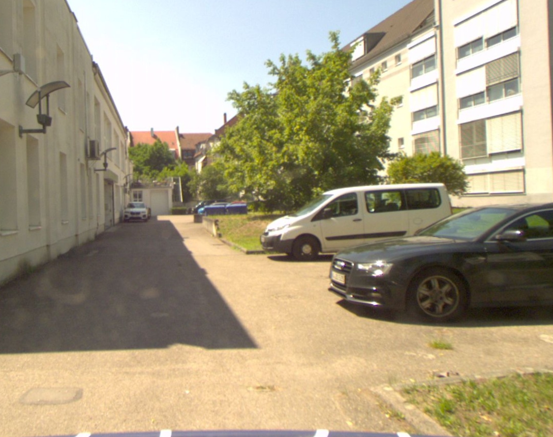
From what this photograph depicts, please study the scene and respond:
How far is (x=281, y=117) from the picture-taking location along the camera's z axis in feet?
77.0

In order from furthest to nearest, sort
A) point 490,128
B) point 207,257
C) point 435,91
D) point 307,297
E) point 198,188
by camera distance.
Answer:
point 198,188 → point 435,91 → point 490,128 → point 207,257 → point 307,297

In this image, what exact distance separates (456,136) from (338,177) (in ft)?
42.1

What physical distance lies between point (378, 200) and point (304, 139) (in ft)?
19.1

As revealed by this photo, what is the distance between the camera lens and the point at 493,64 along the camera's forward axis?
29217 millimetres

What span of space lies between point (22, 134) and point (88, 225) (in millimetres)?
9519

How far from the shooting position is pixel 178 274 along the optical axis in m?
10.7

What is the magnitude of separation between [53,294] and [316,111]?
14.0m

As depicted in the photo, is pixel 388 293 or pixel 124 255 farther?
pixel 124 255

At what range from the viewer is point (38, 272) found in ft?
34.3

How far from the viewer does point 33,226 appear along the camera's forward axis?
10.8m

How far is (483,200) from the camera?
30.3m

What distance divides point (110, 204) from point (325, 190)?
1818cm

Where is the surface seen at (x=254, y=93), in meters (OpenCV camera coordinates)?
(-1.27, -6.02, 22.40)

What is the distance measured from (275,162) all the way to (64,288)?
11898 millimetres

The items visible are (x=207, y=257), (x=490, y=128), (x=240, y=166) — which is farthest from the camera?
(x=490, y=128)

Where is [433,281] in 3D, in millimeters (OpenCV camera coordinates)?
(1684, 716, 5930)

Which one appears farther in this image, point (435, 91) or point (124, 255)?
point (435, 91)

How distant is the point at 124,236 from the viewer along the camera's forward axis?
2309 cm

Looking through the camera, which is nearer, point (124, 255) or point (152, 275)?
point (152, 275)

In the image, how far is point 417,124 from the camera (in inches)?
1391

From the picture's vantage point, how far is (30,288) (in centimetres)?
846

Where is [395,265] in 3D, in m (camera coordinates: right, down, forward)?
(1.31, 0.55, 6.09)
